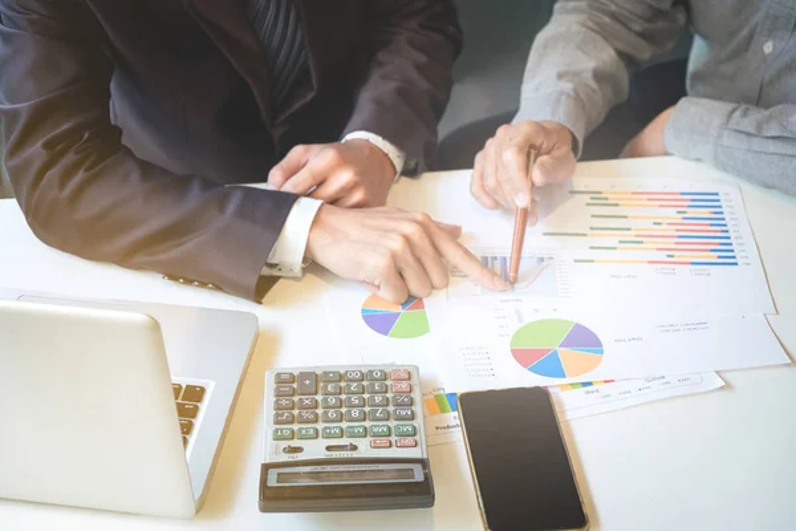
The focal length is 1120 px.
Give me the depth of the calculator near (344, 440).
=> Roughly 789 mm from the viewpoint.
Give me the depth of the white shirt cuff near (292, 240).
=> Roughly 925 mm from the viewpoint.
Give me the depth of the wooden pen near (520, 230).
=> Roughly 951 mm from the viewpoint.
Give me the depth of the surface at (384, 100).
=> Roughly 1088 mm from the viewpoint.
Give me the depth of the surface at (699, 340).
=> Roughly 881 mm from the viewpoint.
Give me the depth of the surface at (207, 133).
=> Roughly 1159 mm from the viewpoint.
